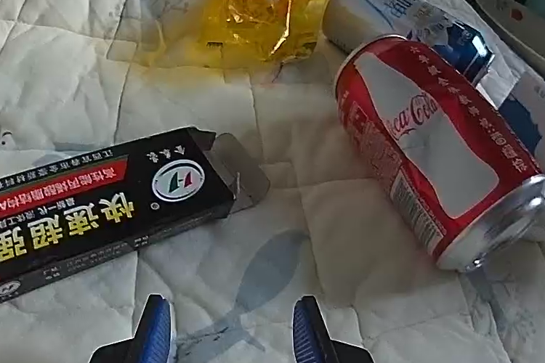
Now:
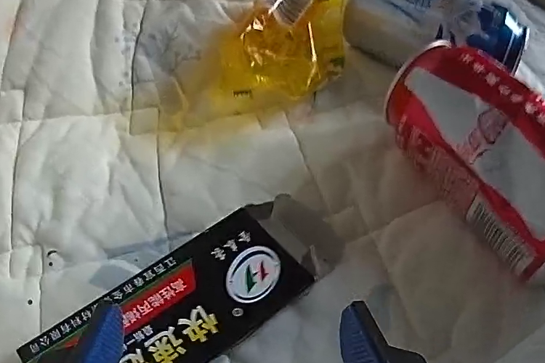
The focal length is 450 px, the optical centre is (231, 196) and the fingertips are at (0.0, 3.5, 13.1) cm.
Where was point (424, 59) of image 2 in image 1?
[375, 45]
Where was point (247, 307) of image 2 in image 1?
[165, 204]
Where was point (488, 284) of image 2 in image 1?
[402, 260]
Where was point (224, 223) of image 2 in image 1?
[166, 135]
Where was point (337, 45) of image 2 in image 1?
[313, 33]
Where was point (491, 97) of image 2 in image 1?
[428, 85]
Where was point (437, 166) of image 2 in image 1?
[369, 141]
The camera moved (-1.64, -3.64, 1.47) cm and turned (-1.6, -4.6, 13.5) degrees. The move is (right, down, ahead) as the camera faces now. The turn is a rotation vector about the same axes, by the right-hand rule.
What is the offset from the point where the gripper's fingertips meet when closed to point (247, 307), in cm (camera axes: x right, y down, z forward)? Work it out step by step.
In image 1: (165, 204)
Lens distortion: small
With the camera's turn undone = (165, 204) rotated by (1.6, 4.6, -13.5) degrees = (203, 202)
Shift in y = 202 - 307 = -105 px
Pixels from centre = 202 - 196 = 6 px
Depth = (focal length · move down - pixels from centre · move ahead) / shift = (450 · (-3.64) - 6 · 1.47) / (-105) = (-1638 - 8.82) / (-105) = -1646.82 / (-105) = 15.7 cm
Right of the camera = (x - centre x) · depth / focal length = (247 - 231) · 15.7 / 450 = 0.6 cm
Down from the camera = (y - centre y) · depth / focal length = (307 - 196) · 15.7 / 450 = 3.9 cm
From the fingertips = (right, down, depth) - fingertips = (0.6, 3.9, 15.7) - (0.0, 3.5, 13.1) = (0.6, 0.4, 2.6) cm
Between the fingers? no
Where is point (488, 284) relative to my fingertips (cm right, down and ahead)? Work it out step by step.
In image 1: (402, 260)
Lens distortion: too large to triangulate
Depth by eye ≈ 17.5 cm
Right of the camera ≈ 11.5 cm
Down from the camera ≈ 4.0 cm
From the fingertips = (right, down, depth) - fingertips = (11.5, 4.0, 17.5) - (0.0, 3.5, 13.1) = (11.5, 0.5, 4.4) cm
Between the fingers? no
